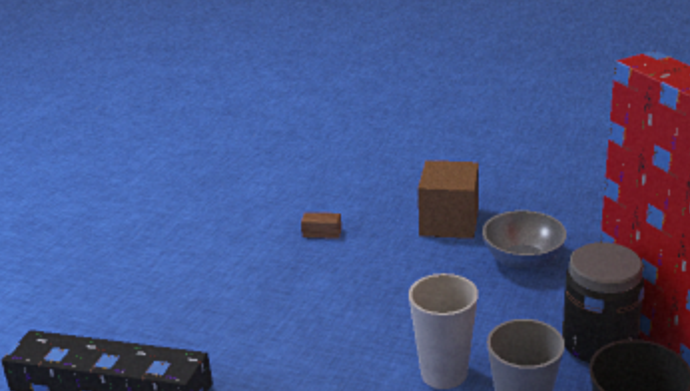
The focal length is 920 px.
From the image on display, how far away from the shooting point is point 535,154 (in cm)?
131.0

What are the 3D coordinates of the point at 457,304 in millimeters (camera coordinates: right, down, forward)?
(112, 107, 903)

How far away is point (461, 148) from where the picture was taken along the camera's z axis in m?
1.340

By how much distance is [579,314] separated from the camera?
2.909 ft

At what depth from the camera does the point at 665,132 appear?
0.821 meters

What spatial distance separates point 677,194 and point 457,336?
0.243 m

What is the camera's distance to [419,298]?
0.895 meters

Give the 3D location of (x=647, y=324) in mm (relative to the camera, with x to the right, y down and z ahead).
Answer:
(310, 133, 923)

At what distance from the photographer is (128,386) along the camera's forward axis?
0.897 meters

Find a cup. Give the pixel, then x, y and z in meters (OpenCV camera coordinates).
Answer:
(639,384), at (0.271, 0.174, 0.830)

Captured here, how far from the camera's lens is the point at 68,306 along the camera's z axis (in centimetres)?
106.6

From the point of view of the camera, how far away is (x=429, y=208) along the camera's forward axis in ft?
3.666

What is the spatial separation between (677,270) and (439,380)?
0.826ft

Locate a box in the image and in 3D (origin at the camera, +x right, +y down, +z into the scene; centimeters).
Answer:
(108, 372), at (-21.7, 16.4, 89.9)

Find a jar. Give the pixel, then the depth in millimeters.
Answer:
[601, 298], 864 millimeters
